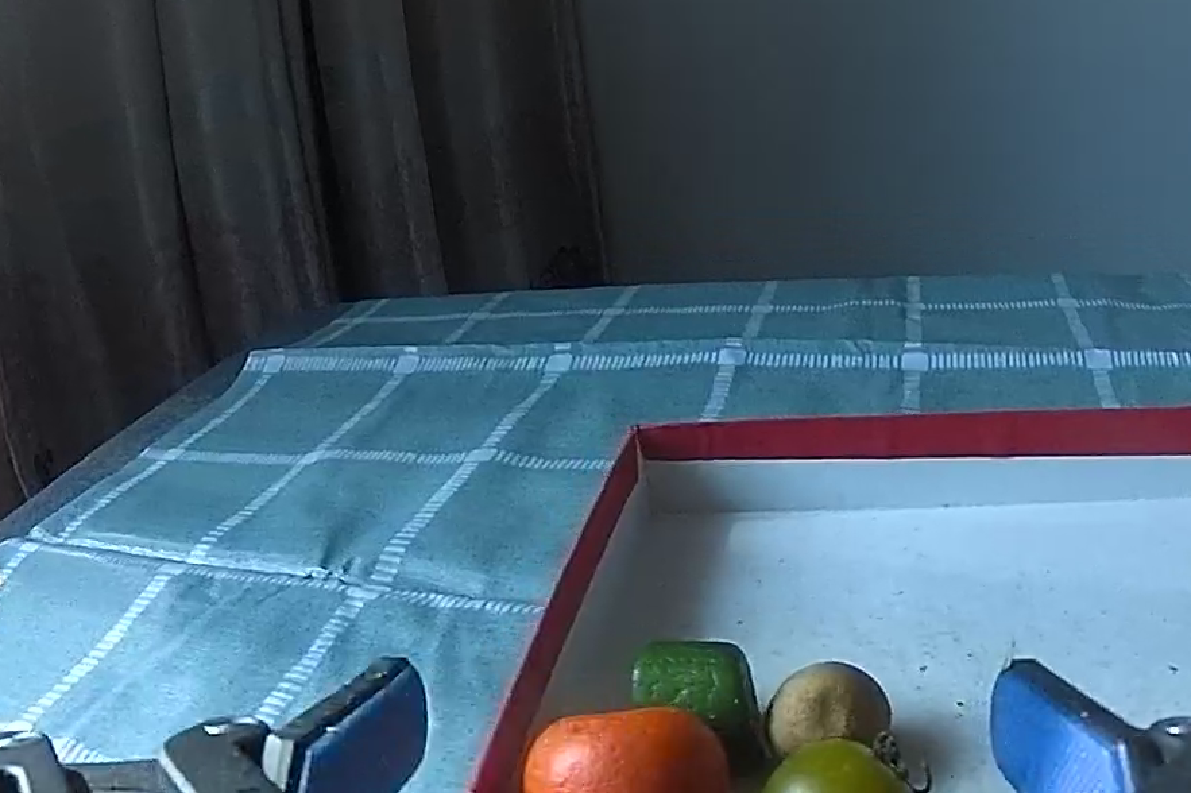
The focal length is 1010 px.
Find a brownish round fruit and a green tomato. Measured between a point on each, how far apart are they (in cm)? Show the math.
Brownish round fruit: pixel (827, 708), depth ≈ 22.9 cm
Green tomato: pixel (834, 789), depth ≈ 19.8 cm
Offset in the image plane ≈ 0.9 cm
Depth offset = 22.9 - 19.8 = 3.1 cm
Total distance = sqrt(offset in the image plane^2 + depth offset^2) = sqrt(0.9^2 + 3.1^2) = 3.2 cm
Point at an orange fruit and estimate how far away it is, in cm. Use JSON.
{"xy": [625, 769], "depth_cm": 20.0}
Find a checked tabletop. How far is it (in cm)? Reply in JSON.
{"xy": [265, 490], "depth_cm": 42.1}
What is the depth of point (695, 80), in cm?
124.9
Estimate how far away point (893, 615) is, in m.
0.300
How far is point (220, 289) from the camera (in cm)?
82.3
